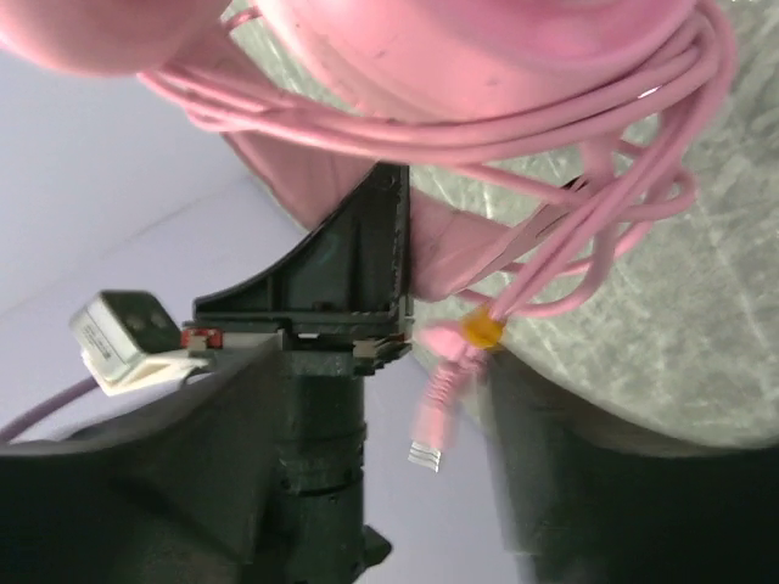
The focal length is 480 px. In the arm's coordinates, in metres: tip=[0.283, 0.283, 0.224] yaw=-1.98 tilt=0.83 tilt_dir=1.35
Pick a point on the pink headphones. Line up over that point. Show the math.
Pink headphones: at (458, 84)
Going straight down, the gripper lands at: (720, 68)
Error right in the image ~ 0.004 m
Error up in the image ~ 0.086 m, after correcting for the viewing angle (in raw pixels, the point is below the landing spot)
Image right, in the arm's axes = (cos(yaw), sin(yaw)) = (cos(-1.98), sin(-1.98)) = (-0.398, -0.917)
Image up, in the arm's axes = (-sin(yaw), cos(yaw)) = (0.917, -0.398)
Move = error right * image right + error up * image up = 0.004 * (-0.398, -0.917) + 0.086 * (0.917, -0.398) = (0.077, -0.038) m
Target = tip + move = (0.283, 0.283) + (0.077, -0.038) = (0.360, 0.245) m
Distance to move = sqrt(0.077**2 + (-0.038)**2) = 0.086 m
Lined up before moving (within 0.02 m)? 0.086 >= 0.02, so no
